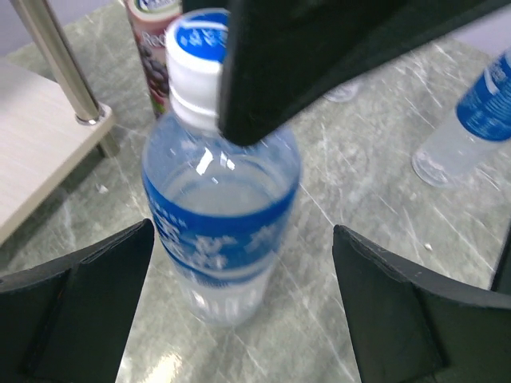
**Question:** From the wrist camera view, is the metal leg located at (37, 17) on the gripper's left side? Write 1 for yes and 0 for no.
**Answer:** 1

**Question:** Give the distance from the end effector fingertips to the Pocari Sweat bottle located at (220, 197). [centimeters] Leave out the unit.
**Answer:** 4.9

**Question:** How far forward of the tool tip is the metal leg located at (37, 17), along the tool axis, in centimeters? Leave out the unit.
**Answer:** 16.9

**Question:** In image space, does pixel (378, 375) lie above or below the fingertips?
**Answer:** below

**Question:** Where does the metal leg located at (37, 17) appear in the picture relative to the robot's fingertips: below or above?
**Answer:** above

